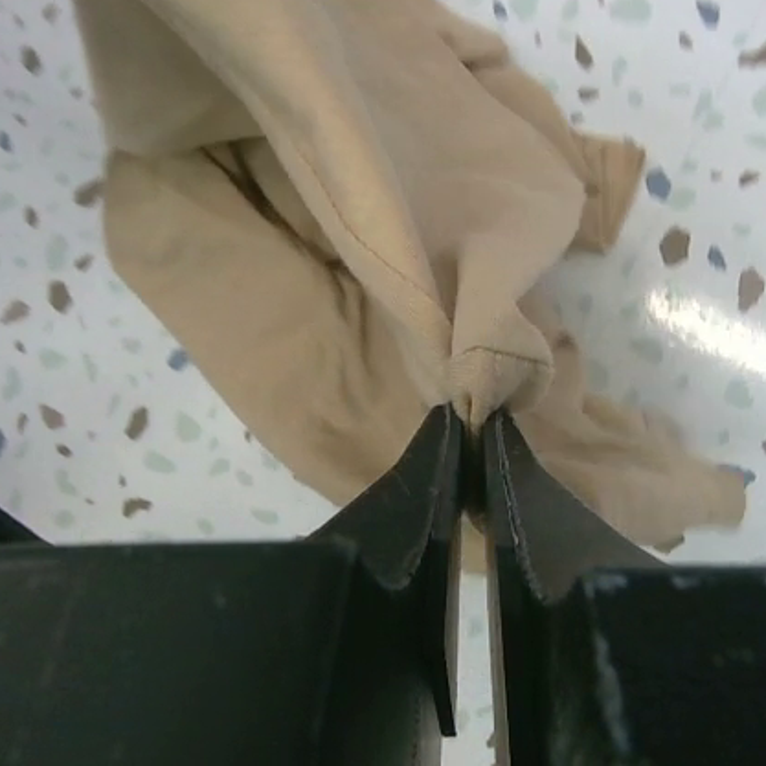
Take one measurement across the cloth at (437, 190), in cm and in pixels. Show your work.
Actual size ≈ 27.3 cm
Endpoints: (130, 283), (610, 138)
Size in the image = √((610 − 130)² + (283 − 138)²) = 501 px
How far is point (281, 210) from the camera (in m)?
0.370
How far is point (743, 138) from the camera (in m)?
0.350
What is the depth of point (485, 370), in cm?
13.9
